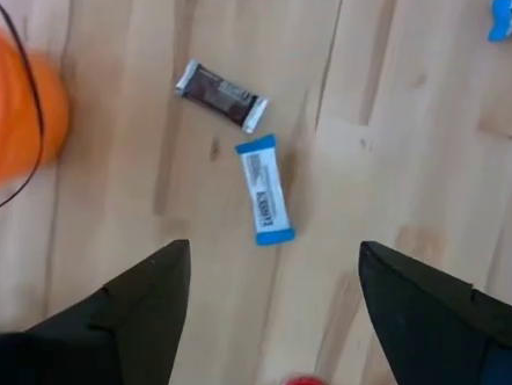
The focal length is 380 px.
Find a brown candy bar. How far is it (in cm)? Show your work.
Location: (204, 87)
Opposite edges: (183, 76), (260, 117)
Apparent size = √((260 − 183)² + (117 − 76)²) = 87 px
Actual size ≈ 7.5 cm
Distance = focal length × actual size ÷ apparent size = 380 × 7.5 ÷ 87 = 32.8 cm
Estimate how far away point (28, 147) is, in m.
0.241
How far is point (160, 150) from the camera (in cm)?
33.5
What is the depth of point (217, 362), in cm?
35.8
